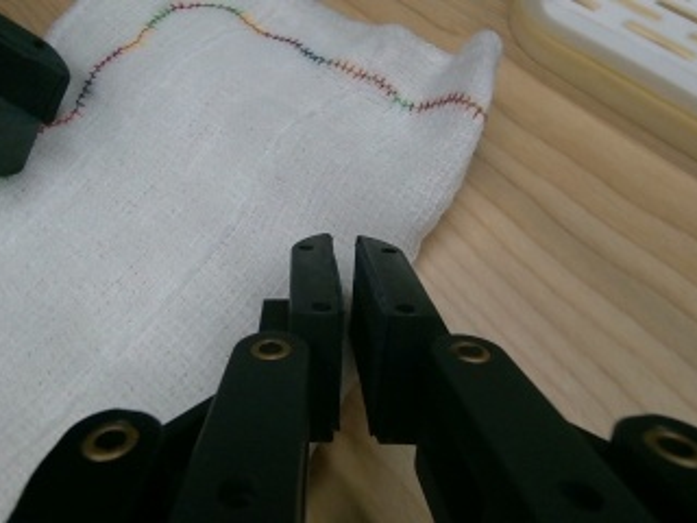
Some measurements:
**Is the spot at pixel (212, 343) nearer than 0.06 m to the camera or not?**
no

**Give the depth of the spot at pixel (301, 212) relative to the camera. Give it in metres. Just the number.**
0.112

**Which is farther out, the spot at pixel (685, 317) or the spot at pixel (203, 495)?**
spot at pixel (685, 317)

